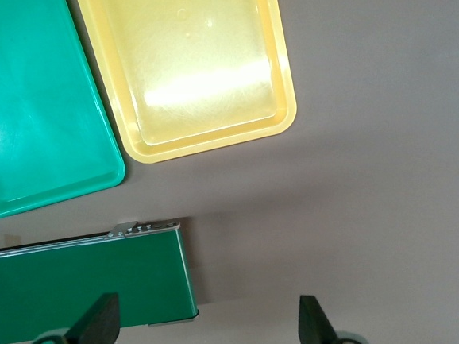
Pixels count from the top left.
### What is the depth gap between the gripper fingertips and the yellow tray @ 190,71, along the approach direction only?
0.324 m

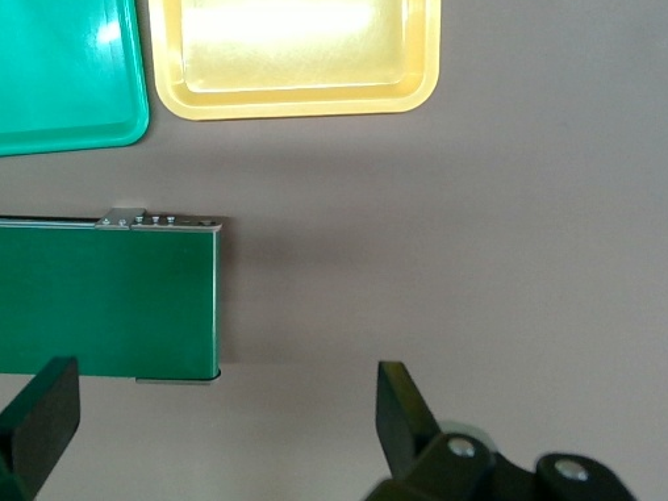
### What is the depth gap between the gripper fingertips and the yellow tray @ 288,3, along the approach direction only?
0.347 m

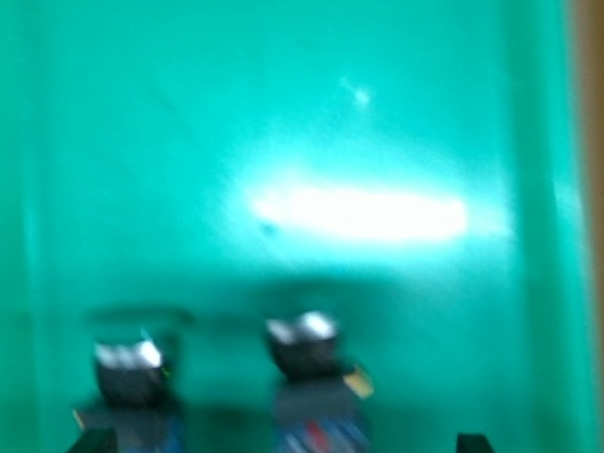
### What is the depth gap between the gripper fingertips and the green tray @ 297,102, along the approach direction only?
0.100 m

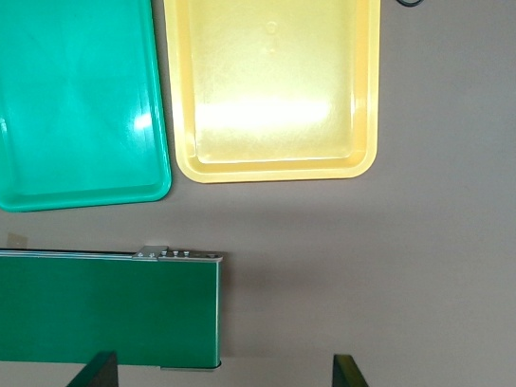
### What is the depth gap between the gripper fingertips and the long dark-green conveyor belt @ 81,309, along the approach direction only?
0.311 m

